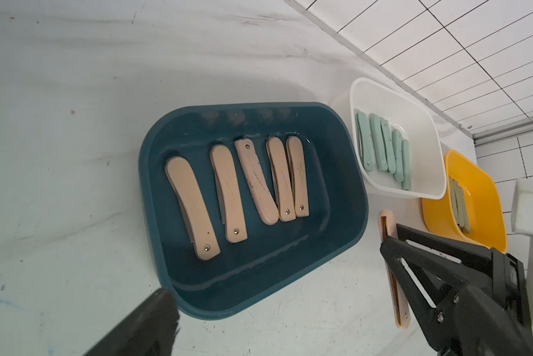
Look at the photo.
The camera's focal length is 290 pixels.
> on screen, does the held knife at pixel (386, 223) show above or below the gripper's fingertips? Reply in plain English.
In the shot, the held knife at pixel (386, 223) is above the gripper's fingertips.
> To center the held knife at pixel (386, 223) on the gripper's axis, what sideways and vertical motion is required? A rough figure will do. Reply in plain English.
Go 3 inches to the right and 4 inches down.
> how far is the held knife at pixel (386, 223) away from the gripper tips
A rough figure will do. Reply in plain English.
Roughly 7 inches.
